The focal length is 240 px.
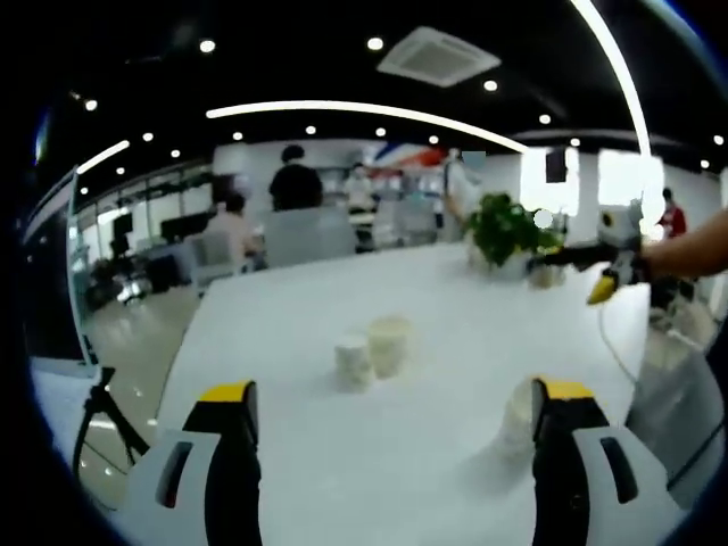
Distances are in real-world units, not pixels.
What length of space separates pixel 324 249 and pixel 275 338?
738 mm

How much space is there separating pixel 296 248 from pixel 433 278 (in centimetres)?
66.6

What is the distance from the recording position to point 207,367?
0.365 meters

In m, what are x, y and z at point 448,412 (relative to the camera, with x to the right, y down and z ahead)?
(0.087, 0.190, 0.304)

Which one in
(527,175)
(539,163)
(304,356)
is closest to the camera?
(304,356)

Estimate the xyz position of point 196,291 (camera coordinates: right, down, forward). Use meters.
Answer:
(-1.679, 0.102, 1.630)

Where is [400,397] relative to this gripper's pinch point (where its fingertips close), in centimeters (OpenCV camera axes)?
(2.2, 12.9, 21.5)

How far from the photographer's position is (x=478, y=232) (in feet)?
2.777

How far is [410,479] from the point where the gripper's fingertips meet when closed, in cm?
19.5

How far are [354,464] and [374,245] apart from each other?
107.99 inches

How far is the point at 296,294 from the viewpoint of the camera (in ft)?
2.422

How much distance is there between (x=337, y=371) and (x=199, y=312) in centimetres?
55.1

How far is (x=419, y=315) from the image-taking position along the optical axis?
1.955 ft

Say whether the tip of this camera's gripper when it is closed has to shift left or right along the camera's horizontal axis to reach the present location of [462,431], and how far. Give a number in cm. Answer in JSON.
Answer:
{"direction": "right", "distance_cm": 10.2}

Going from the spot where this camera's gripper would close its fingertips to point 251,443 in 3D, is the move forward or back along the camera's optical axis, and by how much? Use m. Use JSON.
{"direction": "back", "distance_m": 0.059}

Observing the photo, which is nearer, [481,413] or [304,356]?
[481,413]

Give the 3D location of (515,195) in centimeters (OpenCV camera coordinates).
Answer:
(320.7, -213.3, 522.9)

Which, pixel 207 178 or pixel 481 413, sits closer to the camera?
pixel 481 413

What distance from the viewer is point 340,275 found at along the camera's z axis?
0.912 metres

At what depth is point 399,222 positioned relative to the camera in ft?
9.285

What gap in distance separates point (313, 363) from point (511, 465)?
0.367 metres

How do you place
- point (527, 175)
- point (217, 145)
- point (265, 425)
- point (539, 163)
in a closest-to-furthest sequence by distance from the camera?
point (265, 425) → point (217, 145) → point (539, 163) → point (527, 175)

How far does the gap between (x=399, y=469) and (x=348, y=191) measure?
4.208 meters

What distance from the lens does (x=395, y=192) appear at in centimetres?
532.6

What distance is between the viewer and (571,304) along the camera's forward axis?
0.599 m

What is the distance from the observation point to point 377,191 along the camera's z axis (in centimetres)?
517.5

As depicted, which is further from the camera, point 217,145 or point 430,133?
point 430,133
